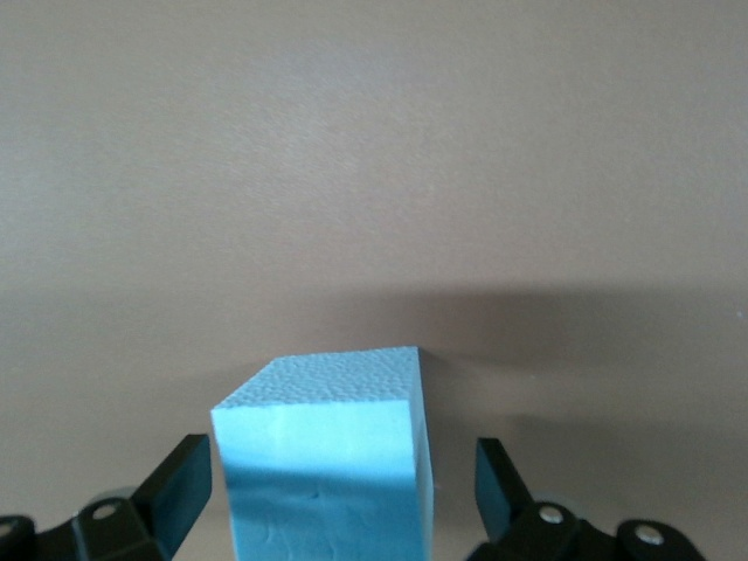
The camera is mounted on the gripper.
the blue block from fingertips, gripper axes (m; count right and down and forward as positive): (-0.004, -0.021, -0.036)
